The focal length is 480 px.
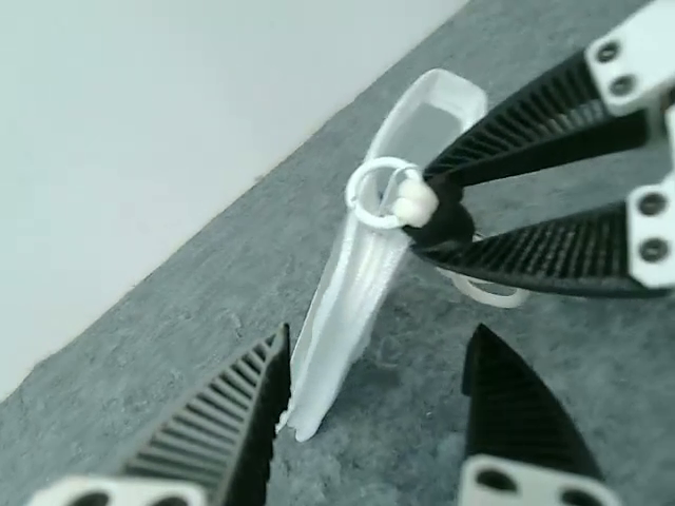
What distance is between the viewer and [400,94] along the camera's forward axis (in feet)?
1.615

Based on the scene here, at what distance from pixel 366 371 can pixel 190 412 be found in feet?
0.739

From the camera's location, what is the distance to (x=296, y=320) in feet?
1.194

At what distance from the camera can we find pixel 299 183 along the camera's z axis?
47.3 cm

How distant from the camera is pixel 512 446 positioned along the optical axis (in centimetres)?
8.0

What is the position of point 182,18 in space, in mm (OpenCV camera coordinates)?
(-142, -221, 442)

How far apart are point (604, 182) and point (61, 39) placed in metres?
0.442

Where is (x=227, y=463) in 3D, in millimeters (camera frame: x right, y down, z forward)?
(-19, 35, 82)

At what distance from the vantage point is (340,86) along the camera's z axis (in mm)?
559

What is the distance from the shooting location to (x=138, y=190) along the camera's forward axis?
0.494 m

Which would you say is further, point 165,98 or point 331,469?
point 165,98

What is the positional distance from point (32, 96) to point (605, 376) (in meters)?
0.478

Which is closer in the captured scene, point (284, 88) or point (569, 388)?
point (569, 388)

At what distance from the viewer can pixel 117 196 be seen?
19.12 inches

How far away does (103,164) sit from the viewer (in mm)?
466

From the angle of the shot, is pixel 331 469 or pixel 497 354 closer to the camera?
pixel 497 354

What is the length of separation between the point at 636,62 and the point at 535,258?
5.6 cm
